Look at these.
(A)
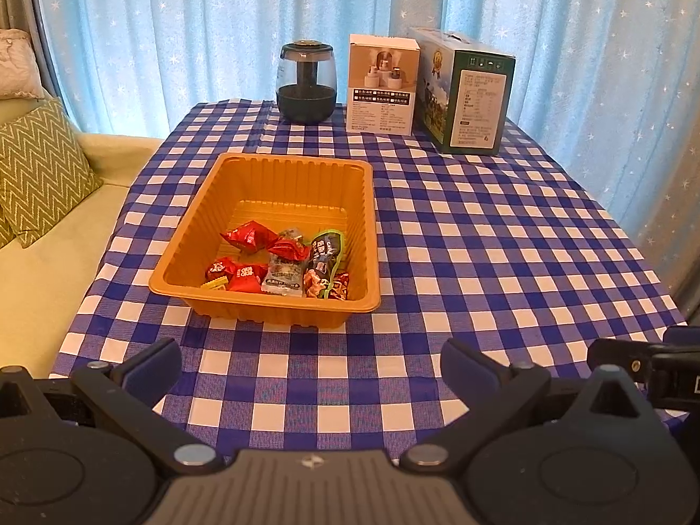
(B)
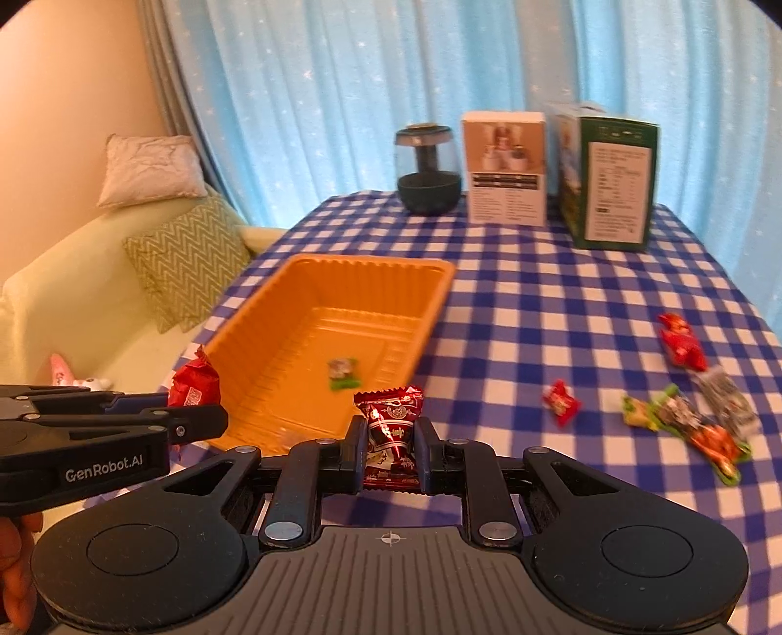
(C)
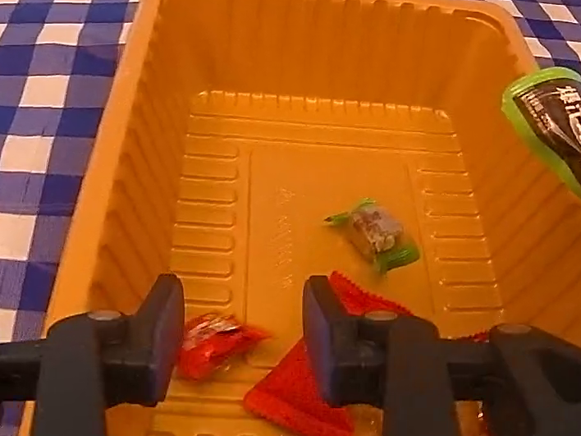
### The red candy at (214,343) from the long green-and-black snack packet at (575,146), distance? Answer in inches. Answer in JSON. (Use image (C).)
{"estimate_in": 6.1}

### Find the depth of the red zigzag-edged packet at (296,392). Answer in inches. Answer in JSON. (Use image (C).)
{"estimate_in": 8.7}

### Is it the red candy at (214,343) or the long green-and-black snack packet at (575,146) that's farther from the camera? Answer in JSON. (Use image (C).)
{"estimate": "red candy"}

